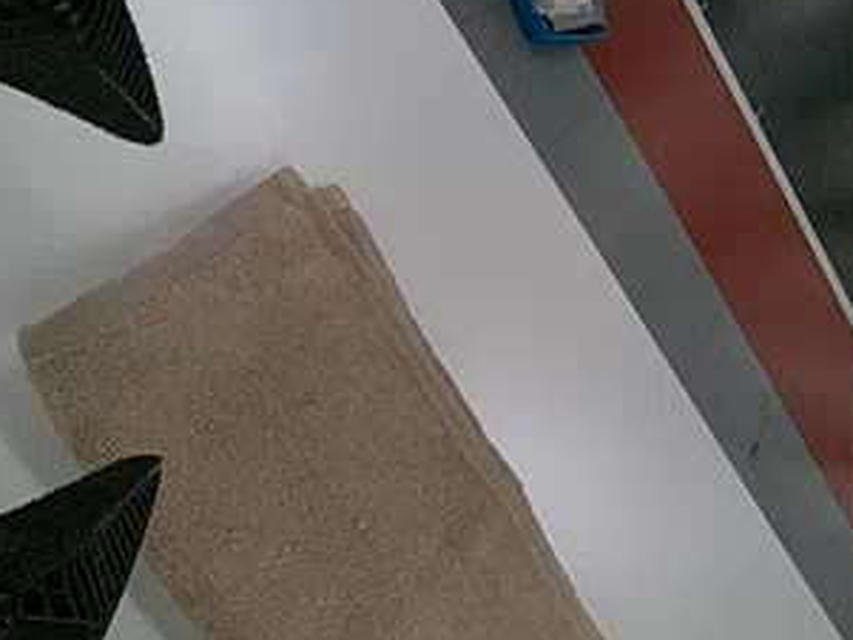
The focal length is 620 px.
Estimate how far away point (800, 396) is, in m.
2.328
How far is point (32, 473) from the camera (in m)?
0.227
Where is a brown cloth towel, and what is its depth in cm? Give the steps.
Location: (240, 362)
Edge pixels: (159, 573), (460, 393)
Span in pixels = sqrt((460 - 159)^2 + (573 - 393)^2) = 351 px
Actual span ≈ 17.4 cm
Distance = focal length * actual span / span in pixels = 620 * 17.4 / 351 = 30.7 cm
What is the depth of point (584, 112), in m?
1.905
